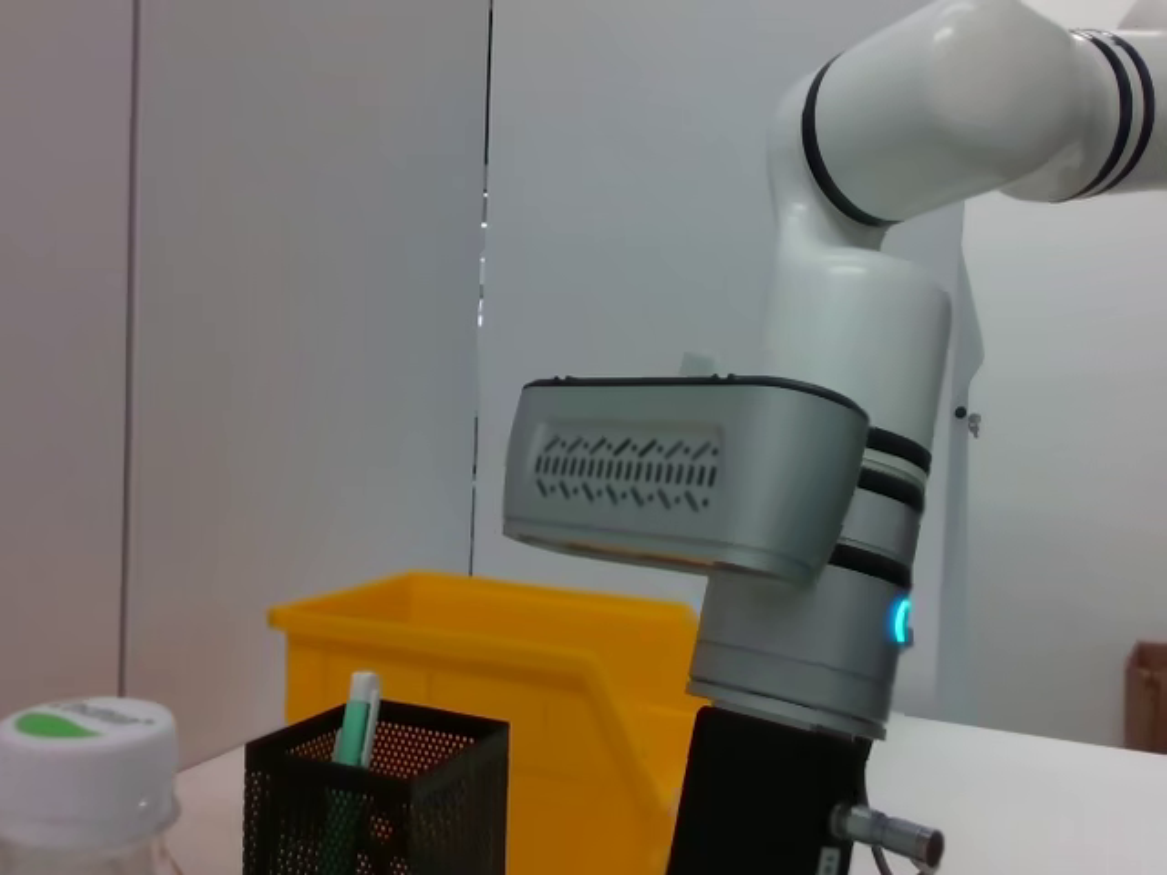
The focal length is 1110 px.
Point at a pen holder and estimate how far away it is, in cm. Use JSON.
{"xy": [374, 790], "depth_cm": 37.6}
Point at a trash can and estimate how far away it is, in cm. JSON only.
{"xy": [531, 684], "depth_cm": 51.5}
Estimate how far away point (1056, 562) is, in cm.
257.0
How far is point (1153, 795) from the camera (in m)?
0.685
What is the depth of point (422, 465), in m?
0.915
